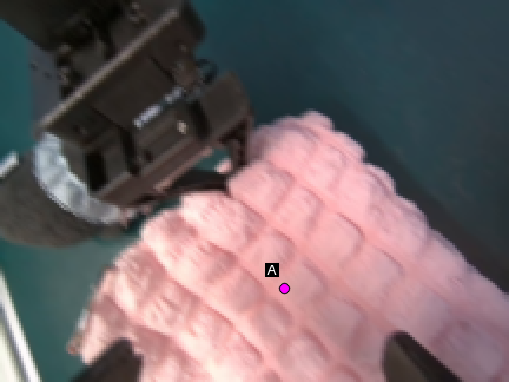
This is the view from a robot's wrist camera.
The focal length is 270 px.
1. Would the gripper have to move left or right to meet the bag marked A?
right
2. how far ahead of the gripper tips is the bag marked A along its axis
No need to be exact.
~4 cm
